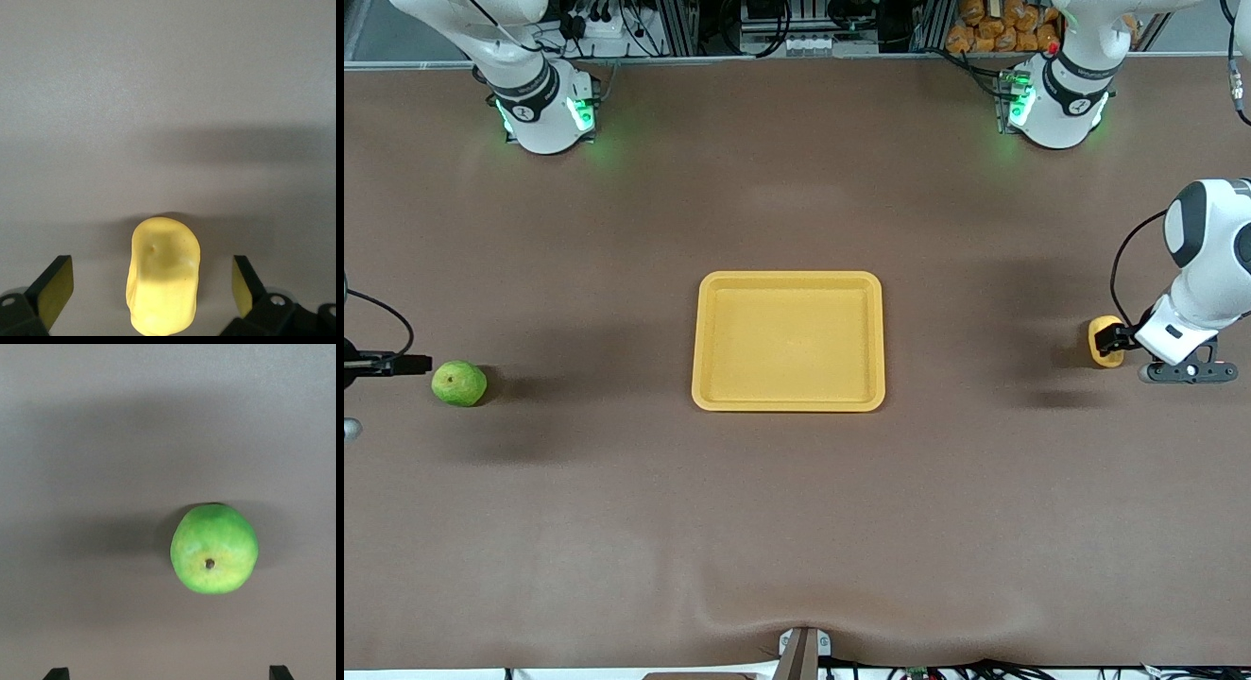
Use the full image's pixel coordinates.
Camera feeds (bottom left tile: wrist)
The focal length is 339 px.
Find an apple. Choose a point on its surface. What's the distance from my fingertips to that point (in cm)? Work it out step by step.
Where the fingertips would meet: pixel (170, 672), depth ≈ 16.4 cm
Apple: pixel (214, 549), depth ≈ 28.3 cm
Ahead = object depth − fingertip depth = 28.3 − 16.4 = 11.9 cm
Right of the fingertips ≈ 2.9 cm
Down from the fingertips ≈ -6.0 cm
Distance = √(ahead² + right² + down²) = √(11.9² + 2.9² + (-6.0)²) = 13.6 cm
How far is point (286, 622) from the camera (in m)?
0.39
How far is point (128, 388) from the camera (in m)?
0.29
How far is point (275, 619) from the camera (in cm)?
38.6
